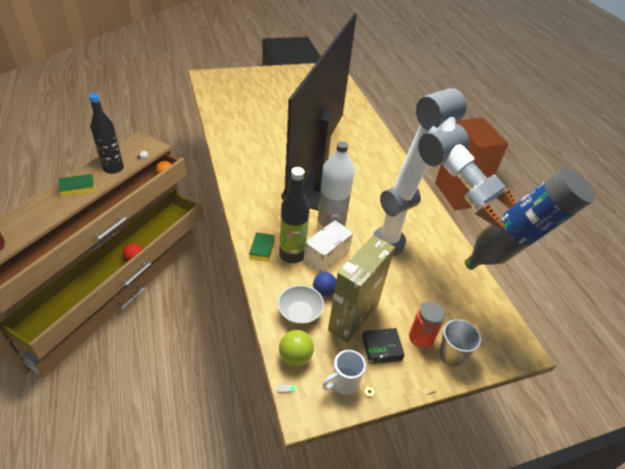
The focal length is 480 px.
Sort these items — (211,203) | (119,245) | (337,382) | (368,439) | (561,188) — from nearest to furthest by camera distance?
(561,188)
(337,382)
(368,439)
(119,245)
(211,203)

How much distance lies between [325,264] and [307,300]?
122mm

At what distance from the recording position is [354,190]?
1612mm

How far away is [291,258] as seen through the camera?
52.95 inches

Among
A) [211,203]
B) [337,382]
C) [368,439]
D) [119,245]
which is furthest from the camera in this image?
[211,203]

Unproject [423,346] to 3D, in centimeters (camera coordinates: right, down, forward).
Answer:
(27.7, 27.9, 117.8)

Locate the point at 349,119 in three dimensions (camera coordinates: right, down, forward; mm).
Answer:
(149, -464, 1923)

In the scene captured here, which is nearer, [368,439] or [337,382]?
[337,382]

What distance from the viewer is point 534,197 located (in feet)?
3.078

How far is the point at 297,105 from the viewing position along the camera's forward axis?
3.689 feet

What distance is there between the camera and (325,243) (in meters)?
1.313

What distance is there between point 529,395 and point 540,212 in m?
1.229

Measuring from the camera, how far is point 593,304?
2.216 m

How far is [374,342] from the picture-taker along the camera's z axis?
3.807 ft

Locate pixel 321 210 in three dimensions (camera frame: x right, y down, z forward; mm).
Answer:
(28, -70, 1386)

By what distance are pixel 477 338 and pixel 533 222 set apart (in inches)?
13.11

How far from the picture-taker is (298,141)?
4.019 ft

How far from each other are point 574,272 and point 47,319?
234.4 cm

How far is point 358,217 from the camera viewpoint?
4.979 feet

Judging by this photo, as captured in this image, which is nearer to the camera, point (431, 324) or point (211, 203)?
point (431, 324)

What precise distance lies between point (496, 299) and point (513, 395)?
2.478ft

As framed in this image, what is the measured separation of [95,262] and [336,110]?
1104mm
